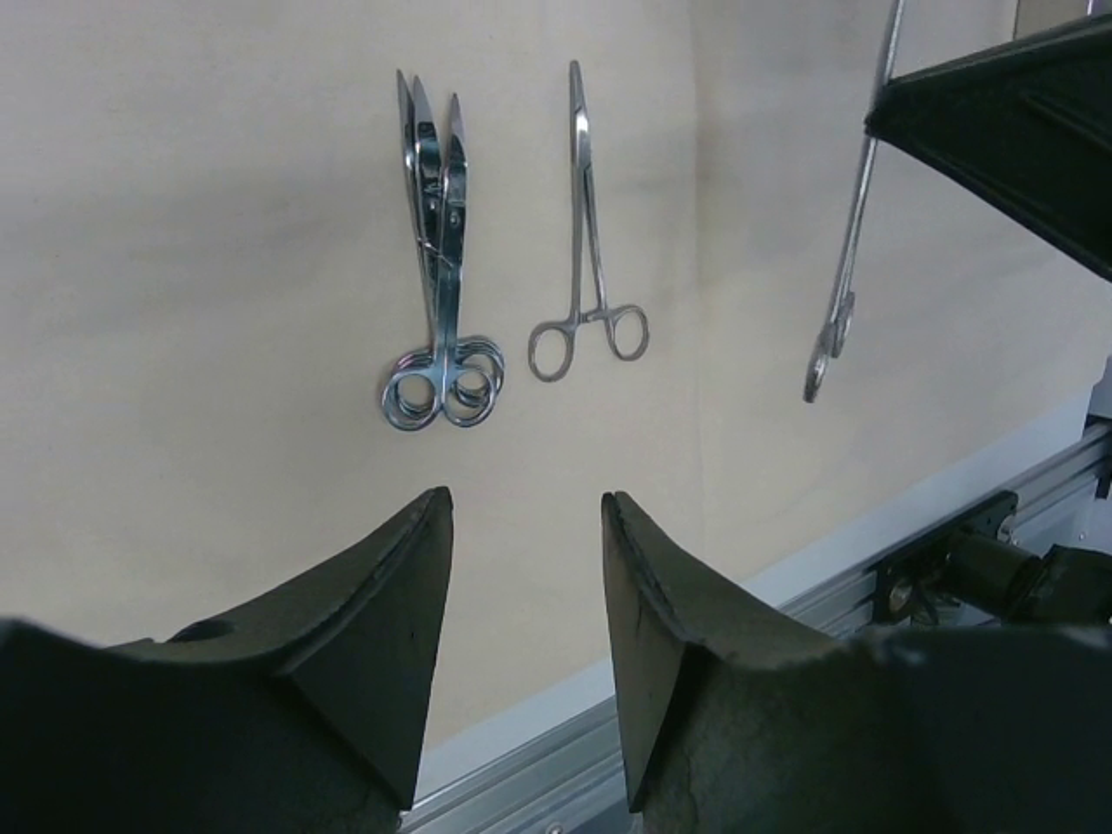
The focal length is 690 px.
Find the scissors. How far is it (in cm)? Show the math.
Pixel: (445, 365)
Edge pixels: (441, 412), (455, 96)
Apparent span = √((455 − 441)² + (412 − 96)²) = 316 px
Real span ≈ 12.9 cm
Depth = focal length × real span / apparent span = 690 × 12.9 / 316 = 28.2 cm
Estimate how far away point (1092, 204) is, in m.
0.18
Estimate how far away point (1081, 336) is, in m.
0.62
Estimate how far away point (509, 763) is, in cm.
39.3
